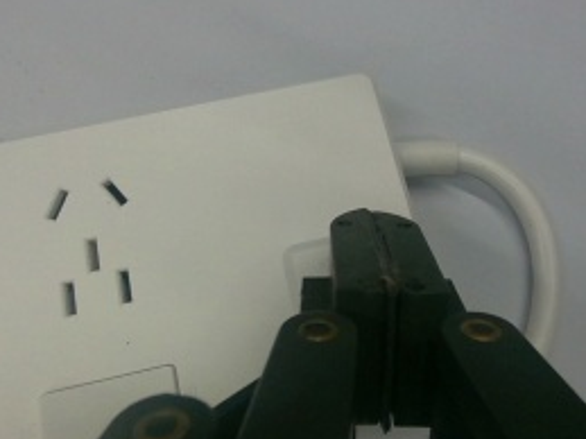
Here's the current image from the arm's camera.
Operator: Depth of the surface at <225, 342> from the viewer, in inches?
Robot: roughly 4.4 inches
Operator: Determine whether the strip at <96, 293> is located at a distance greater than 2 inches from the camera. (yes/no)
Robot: yes
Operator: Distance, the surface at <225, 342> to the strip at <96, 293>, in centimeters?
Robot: roughly 3.2 centimeters
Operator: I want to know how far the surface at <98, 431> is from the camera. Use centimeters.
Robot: roughly 10.8 centimeters
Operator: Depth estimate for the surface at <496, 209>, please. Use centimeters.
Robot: roughly 14.3 centimeters
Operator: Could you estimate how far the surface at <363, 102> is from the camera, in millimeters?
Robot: roughly 127 millimeters
